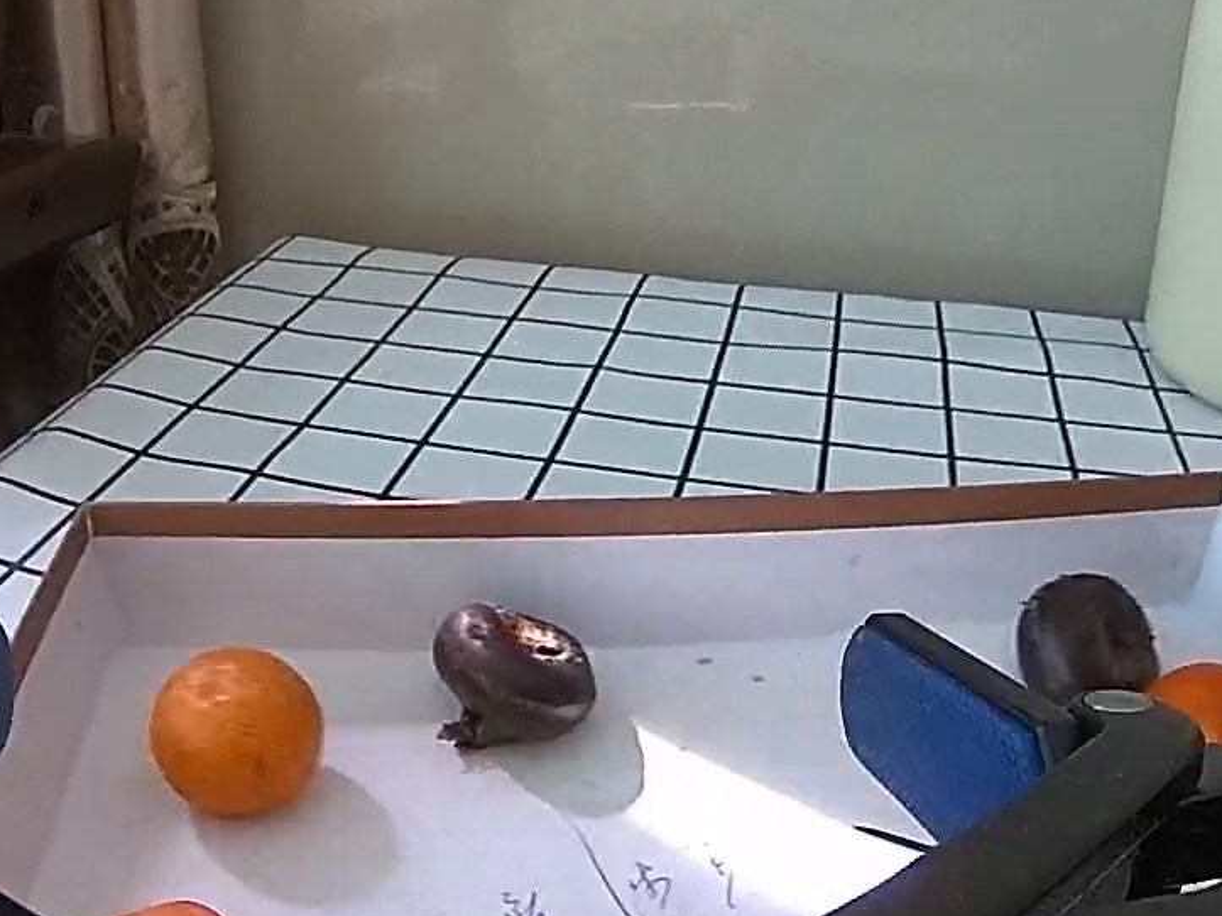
> Does the orange seen at (230, 719) lie within pixel columns width / 2 to width? Return JSON.
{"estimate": "no"}
> If you scanned the image starting at its right edge, which would you reach last, the orange seen at (230, 719) or the dark fruit seen at (521, 673)? Return JSON.
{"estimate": "the orange"}
